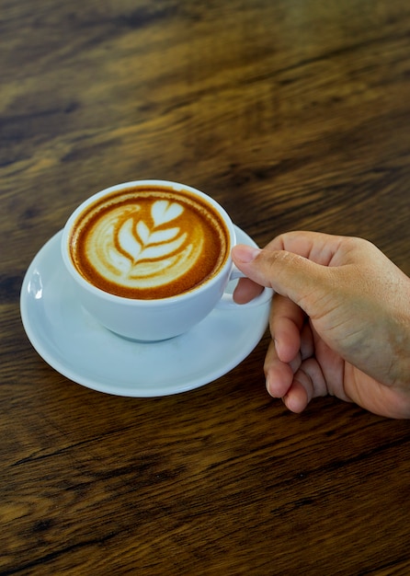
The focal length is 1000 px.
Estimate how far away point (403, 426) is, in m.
0.56
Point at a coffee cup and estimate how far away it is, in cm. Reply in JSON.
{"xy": [152, 258], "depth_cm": 58.5}
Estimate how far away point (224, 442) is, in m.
0.55
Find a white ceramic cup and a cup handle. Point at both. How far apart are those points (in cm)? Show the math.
White ceramic cup: pixel (155, 309), depth: about 54.6 cm
Cup handle: pixel (248, 305), depth: about 58.8 cm
Gap in the image plane: about 5.2 cm
Depth gap = 58.8 - 54.6 = 4.2 cm
Distance = sqrt(gap in the image plane^2 + depth gap^2) = sqrt(5.2^2 + 4.2^2) = 6.7 cm
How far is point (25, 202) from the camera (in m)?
0.67
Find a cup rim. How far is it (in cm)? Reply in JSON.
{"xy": [145, 301], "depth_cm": 54.5}
